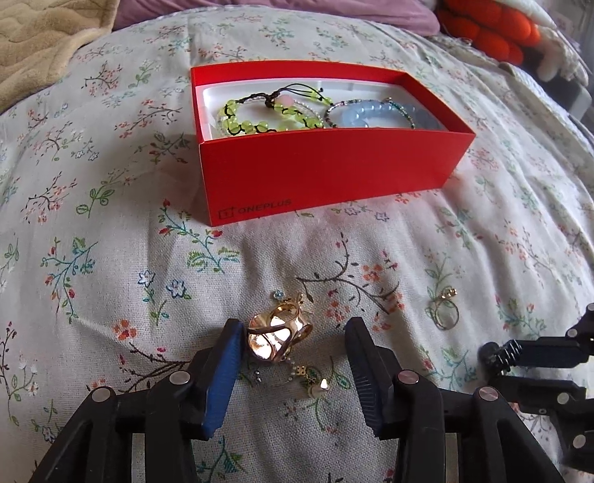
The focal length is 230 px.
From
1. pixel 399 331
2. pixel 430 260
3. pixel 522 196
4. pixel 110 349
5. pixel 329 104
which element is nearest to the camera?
pixel 110 349

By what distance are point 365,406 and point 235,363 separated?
0.05m

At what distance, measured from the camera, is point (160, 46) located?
0.777 feet

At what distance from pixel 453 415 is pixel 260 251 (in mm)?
114

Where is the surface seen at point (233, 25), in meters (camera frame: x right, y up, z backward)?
(-0.086, 0.301, -0.267)

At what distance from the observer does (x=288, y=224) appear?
0.15m

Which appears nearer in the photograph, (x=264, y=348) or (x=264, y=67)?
(x=264, y=348)

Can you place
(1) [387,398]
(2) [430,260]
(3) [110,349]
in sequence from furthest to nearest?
(2) [430,260]
(3) [110,349]
(1) [387,398]

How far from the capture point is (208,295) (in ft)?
0.40

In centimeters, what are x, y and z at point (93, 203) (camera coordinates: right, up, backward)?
(-12.9, 2.9, -13.6)

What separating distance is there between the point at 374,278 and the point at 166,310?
0.344 ft

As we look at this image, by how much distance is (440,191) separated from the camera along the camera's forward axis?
191 mm

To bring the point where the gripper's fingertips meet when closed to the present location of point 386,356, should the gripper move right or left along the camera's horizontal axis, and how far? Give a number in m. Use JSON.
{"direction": "right", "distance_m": 0.032}

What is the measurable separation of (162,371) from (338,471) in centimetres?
8.6

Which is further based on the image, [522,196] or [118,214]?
[522,196]

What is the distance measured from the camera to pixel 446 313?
0.439ft

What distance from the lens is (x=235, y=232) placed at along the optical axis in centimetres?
14.6

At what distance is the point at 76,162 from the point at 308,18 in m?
0.40

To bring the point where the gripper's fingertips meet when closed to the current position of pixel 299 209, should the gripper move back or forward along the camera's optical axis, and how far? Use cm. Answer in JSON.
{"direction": "forward", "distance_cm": 2.8}

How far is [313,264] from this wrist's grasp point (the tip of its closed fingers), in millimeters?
30

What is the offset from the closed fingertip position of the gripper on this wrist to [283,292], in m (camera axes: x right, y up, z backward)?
(-0.007, 0.014, 0.000)

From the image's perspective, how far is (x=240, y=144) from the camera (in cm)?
10.8

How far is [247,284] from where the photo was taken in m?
0.13

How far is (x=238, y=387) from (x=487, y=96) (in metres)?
0.53

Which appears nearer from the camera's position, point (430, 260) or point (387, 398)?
point (387, 398)

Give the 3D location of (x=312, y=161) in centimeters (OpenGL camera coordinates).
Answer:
(0.7, 4.4, -13.0)

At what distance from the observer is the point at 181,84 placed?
22.2 centimetres
